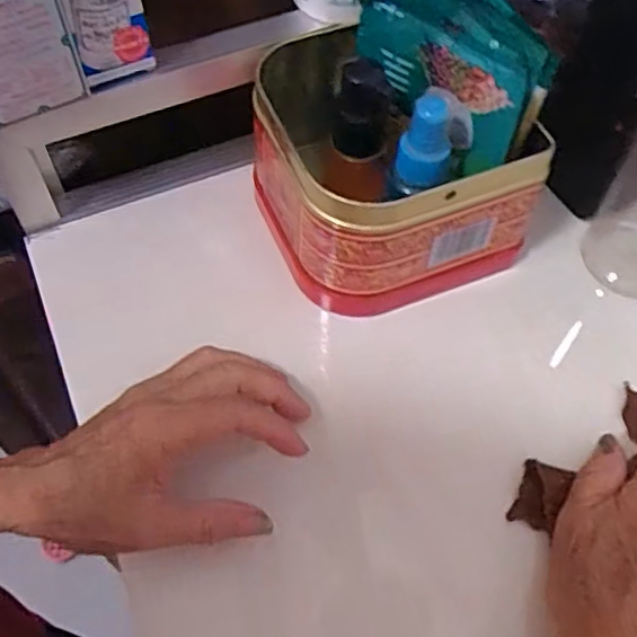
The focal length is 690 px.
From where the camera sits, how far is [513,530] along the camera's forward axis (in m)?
0.353

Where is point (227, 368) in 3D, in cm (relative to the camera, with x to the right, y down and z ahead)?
(-4.6, 2.5, 34.8)

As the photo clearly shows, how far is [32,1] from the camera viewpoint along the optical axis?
327mm

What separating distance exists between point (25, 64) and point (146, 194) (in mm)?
133

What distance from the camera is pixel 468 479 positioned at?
1.206 ft

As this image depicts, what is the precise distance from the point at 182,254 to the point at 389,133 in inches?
6.82

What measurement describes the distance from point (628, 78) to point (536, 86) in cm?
7.7

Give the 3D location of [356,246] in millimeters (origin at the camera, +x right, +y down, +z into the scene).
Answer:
(20, -38, 362)

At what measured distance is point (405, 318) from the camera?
41.9cm

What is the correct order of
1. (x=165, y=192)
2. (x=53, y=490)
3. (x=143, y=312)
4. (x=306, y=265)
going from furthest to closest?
(x=143, y=312) → (x=165, y=192) → (x=306, y=265) → (x=53, y=490)

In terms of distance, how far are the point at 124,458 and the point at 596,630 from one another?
0.210 metres

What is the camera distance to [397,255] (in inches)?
14.75

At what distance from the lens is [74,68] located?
0.364 m

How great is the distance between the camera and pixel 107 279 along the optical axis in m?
0.492

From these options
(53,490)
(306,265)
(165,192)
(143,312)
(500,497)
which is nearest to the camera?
(53,490)

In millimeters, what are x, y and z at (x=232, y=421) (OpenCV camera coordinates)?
(-40, 48, 325)

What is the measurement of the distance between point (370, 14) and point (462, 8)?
0.055 m

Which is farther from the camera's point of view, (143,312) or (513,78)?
(143,312)

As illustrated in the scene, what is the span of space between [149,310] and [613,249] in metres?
0.327

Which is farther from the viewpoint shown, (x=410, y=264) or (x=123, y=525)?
(x=410, y=264)

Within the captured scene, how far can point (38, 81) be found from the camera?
1.164 feet

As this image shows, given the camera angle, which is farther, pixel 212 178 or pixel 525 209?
pixel 212 178

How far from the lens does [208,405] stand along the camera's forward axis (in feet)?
1.072
